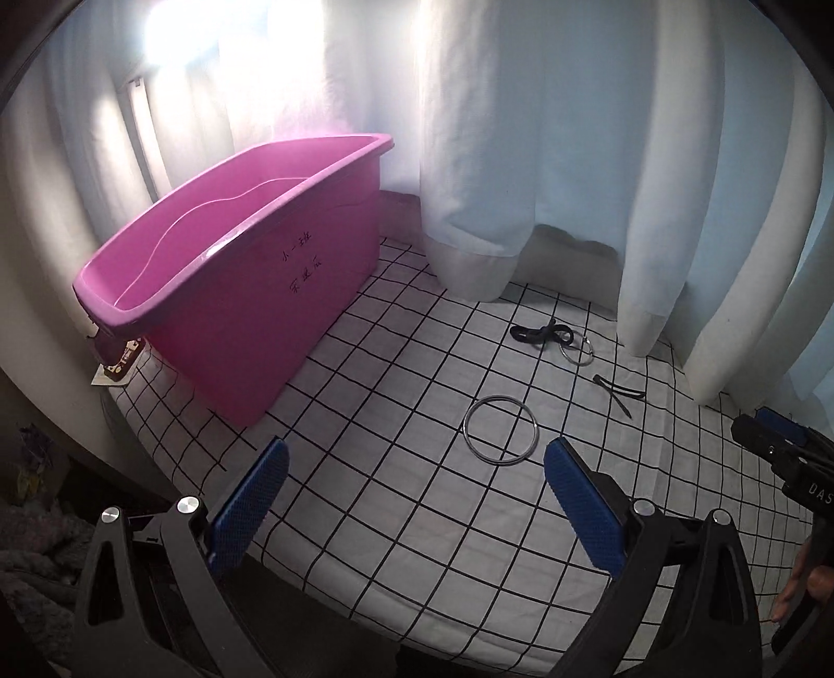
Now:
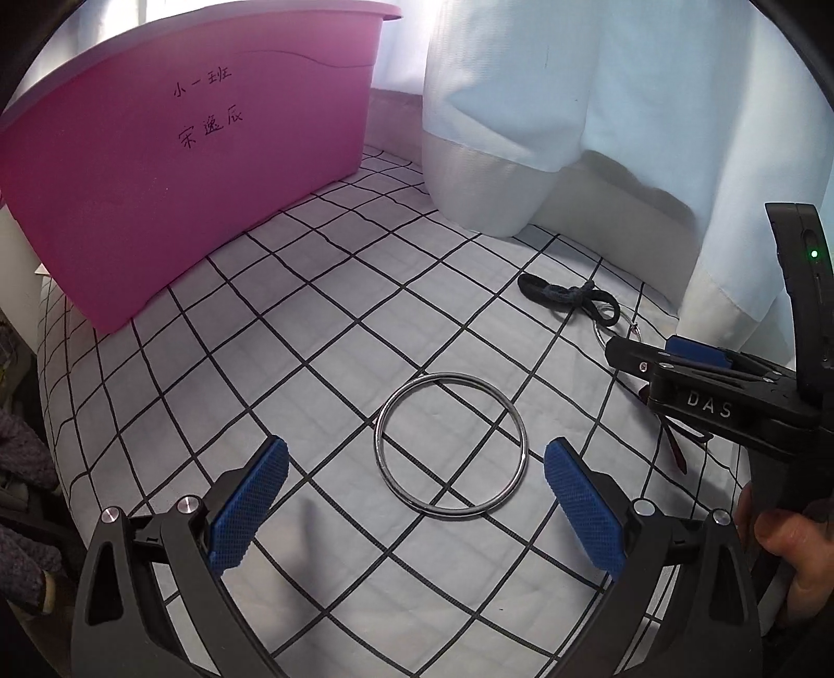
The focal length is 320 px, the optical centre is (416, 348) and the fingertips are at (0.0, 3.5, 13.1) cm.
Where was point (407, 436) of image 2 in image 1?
[479, 432]
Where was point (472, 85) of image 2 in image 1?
[461, 210]
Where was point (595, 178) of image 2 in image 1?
[545, 241]
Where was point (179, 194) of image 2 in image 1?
[292, 324]
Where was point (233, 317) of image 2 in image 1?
[354, 394]
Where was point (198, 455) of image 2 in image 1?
[372, 476]
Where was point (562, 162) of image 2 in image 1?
[522, 245]
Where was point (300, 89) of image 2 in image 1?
[346, 230]
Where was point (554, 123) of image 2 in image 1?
[515, 225]
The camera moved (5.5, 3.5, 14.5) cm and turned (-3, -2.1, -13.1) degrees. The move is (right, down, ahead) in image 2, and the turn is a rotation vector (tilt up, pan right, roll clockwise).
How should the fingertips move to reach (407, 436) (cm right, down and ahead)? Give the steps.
Match in image 1: (479, 432)
Lens distortion: small
With the camera's turn undone = (479, 432) rotated by (3, 2.1, 13.1) degrees = (472, 428)
Parallax in x = 472 - 407 = 65 px
Pixels from centre = 472 - 416 = 56 px
Depth = (focal length × move right - pixels from centre × move ahead) / parallax = (320 × 5.5 - 56 × 14.5) / 65 = (1760 - 812) / 65 = 948 / 65 = 14.6 cm
Right of the camera = (x - centre x) × depth / focal length = (407 - 416) × 14.6 / 320 = -0.4 cm
Down from the camera = (y - centre y) × depth / focal length = (436 - 348) × 14.6 / 320 = 4.0 cm
From the fingertips = (right, down, depth) - fingertips = (-0.4, 4.0, 14.6) - (0.0, 3.5, 13.1) = (-0.4, 0.5, 1.5) cm
Between the fingers? maybe
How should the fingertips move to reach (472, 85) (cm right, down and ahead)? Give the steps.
Match in image 1: (461, 210)
Lens distortion: too large to triangulate
Estimated depth ≈ 16.6 cm
Right of the camera ≈ 3.9 cm
Down from the camera ≈ -18.4 cm
From the fingertips = (right, down, depth) - fingertips = (3.9, -18.4, 16.6) - (0.0, 3.5, 13.1) = (3.9, -21.9, 3.5) cm
Between the fingers? no
